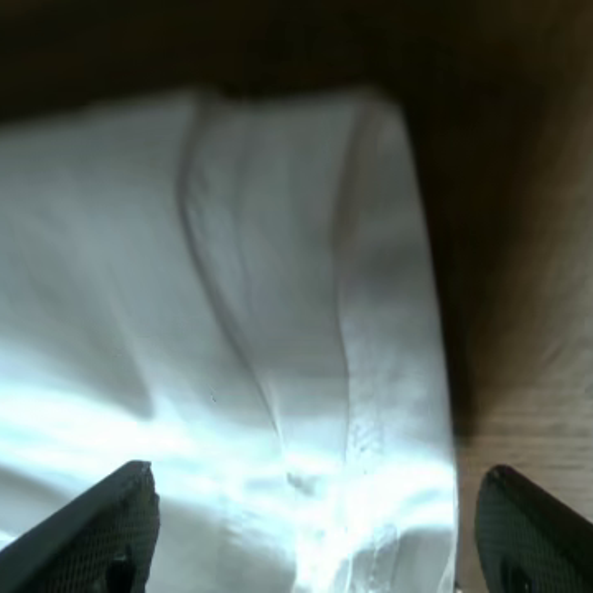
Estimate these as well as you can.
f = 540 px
Question: Robot: what's my move to the white fabric at <111, 285> in my own frame, on all axes?
Answer: left by 4.2 cm, up by 2.7 cm, forward by 2.8 cm

